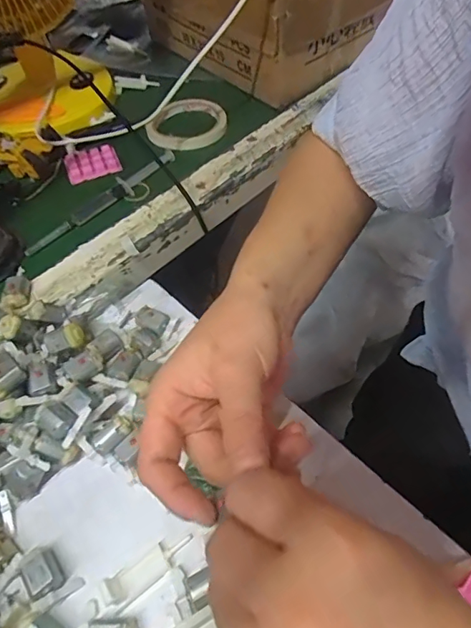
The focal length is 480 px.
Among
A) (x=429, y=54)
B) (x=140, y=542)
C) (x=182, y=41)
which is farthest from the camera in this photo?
(x=182, y=41)

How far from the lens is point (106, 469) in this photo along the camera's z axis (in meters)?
0.363

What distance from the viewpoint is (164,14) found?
684mm

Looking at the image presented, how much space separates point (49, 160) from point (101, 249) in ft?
0.547

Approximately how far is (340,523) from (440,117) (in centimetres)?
23.6

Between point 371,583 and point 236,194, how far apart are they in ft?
1.440

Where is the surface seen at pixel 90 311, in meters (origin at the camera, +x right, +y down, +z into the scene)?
(-0.125, -0.004, 0.424)

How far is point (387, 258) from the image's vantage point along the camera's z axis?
73.2cm

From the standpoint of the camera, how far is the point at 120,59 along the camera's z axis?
71.9 cm

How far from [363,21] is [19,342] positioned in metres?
0.568

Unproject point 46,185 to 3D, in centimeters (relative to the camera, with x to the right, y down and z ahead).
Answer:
(-21.6, -14.9, 55.5)

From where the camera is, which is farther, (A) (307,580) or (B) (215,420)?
(B) (215,420)

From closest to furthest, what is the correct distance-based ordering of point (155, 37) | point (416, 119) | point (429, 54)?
point (429, 54)
point (416, 119)
point (155, 37)

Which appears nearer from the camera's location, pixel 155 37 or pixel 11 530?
pixel 11 530

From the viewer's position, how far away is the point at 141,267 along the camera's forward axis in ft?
1.584

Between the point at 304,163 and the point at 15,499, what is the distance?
1.090 ft

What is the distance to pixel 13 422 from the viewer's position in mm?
373

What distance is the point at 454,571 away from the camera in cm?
27.8

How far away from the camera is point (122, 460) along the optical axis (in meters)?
0.354

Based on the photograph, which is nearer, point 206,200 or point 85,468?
point 85,468

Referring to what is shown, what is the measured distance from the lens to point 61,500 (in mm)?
355

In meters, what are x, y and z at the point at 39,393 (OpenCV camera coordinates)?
(-0.145, 0.058, 0.369)

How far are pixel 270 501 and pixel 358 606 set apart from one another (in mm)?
43
